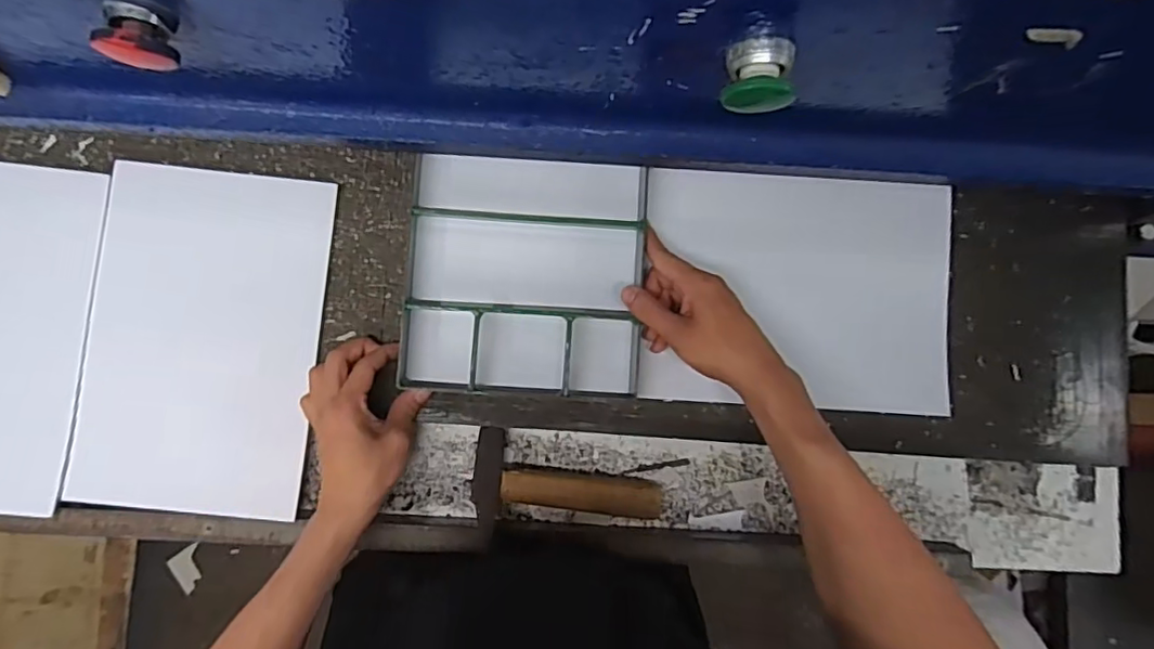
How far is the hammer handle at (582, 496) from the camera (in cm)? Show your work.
Edge pixels: (500, 484), (664, 501)
Actual span ≈ 14.9 cm
Span in pixels = √((664 - 500)² + (501 - 484)²) = 165 px
Focal length ≈ 620 px
Depth = focal length × actual span / span in pixels = 620 × 14.9 / 165 = 56.0 cm
